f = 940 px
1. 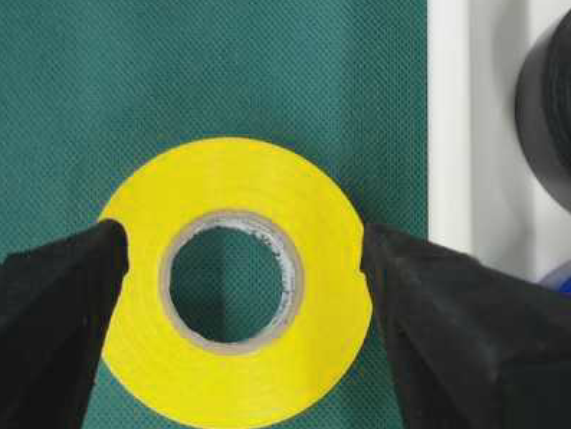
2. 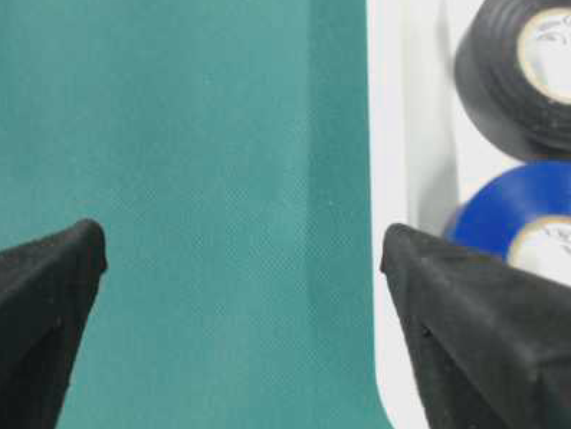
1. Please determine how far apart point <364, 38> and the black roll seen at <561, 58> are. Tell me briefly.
Around 7.5 centimetres, point to point.
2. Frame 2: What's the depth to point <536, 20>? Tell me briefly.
Estimated at 33.2 centimetres.
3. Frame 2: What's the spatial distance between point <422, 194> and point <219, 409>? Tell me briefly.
The distance is about 10.1 centimetres.
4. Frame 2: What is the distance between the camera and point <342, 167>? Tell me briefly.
Maybe 32.6 centimetres.
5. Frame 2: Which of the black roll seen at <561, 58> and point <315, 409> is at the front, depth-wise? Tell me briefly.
Point <315, 409> is closer to the camera.
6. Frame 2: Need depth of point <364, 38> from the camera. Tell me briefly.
Around 34.2 centimetres.
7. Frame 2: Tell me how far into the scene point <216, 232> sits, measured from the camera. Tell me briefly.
Point <216, 232> sits about 31.2 centimetres away.
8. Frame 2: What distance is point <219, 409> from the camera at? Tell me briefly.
It's 29.5 centimetres away.
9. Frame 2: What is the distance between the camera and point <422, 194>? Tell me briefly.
It's about 32.6 centimetres away.
